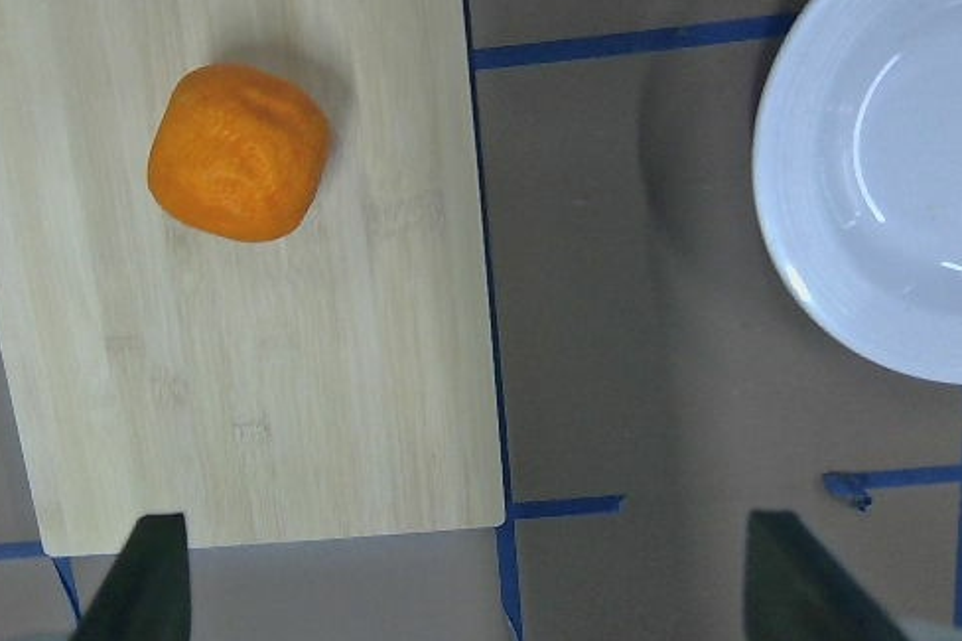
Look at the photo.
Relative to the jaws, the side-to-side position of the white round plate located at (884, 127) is 22cm to the right.
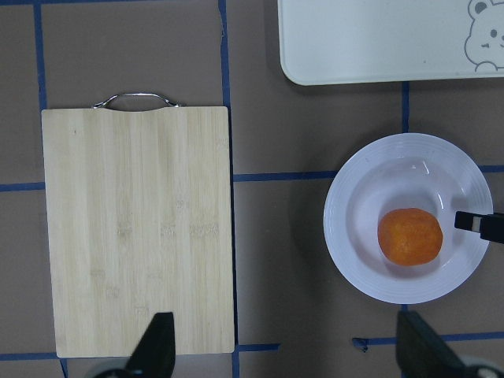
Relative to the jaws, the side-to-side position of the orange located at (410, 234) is 17cm to the right.
